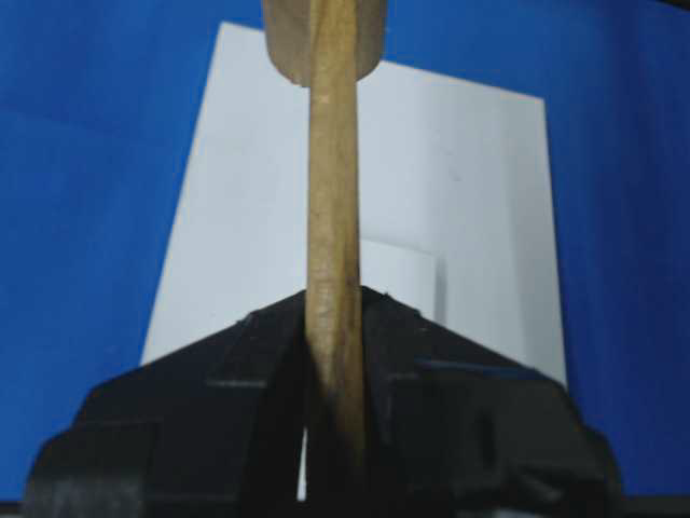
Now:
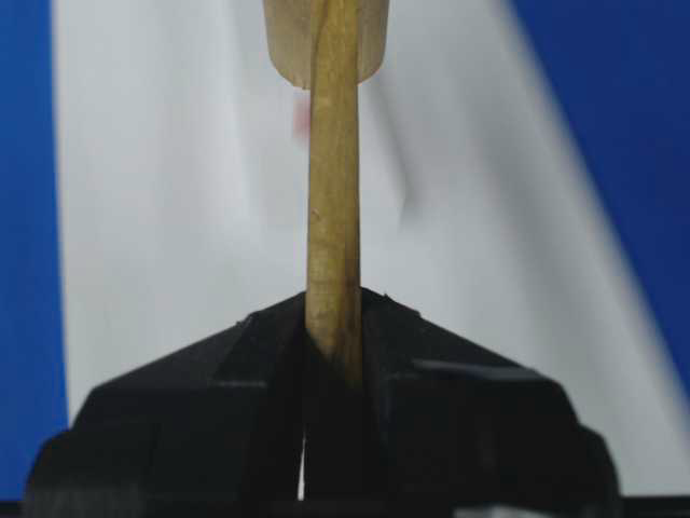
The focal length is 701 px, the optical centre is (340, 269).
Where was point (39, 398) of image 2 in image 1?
out of view
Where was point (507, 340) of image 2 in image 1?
out of view
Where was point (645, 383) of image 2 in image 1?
out of view
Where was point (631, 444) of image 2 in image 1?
out of view
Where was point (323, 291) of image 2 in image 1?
moved
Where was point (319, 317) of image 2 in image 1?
moved
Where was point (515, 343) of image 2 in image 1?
out of view
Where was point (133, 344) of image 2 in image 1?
out of view
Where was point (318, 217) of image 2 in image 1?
moved
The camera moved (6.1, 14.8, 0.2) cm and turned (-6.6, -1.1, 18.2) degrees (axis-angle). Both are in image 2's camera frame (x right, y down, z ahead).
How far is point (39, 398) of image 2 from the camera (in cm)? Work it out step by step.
Same point in image 1: out of view, so can't triangulate
Depth ≈ 28.9 cm
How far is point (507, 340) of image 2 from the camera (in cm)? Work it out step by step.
Same point in image 1: out of view, so can't triangulate
Depth ≈ 30.7 cm
